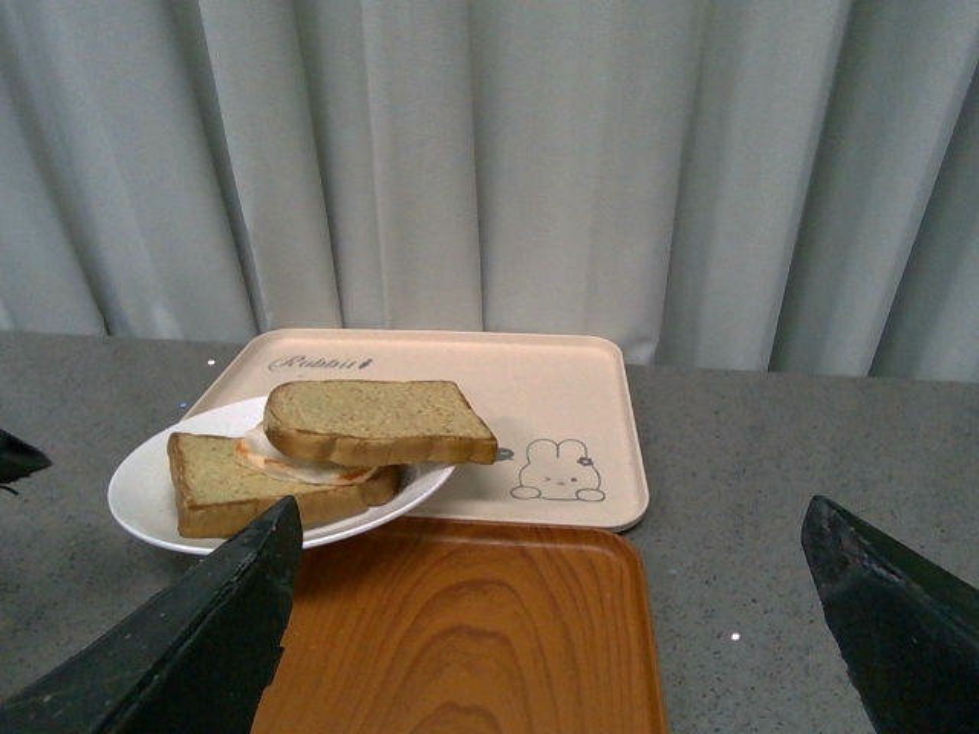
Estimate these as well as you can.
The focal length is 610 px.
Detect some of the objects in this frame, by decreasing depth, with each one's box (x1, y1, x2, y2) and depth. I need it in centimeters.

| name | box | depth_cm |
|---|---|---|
| beige rabbit tray | [187, 329, 649, 531] | 52.4 |
| gray curtain | [0, 0, 979, 381] | 51.9 |
| fried egg | [236, 425, 378, 486] | 39.5 |
| white plate | [107, 396, 454, 555] | 39.3 |
| bread slice | [263, 379, 497, 466] | 38.1 |
| bread slice | [167, 431, 399, 538] | 35.4 |
| brown wooden tray | [252, 517, 667, 734] | 34.5 |

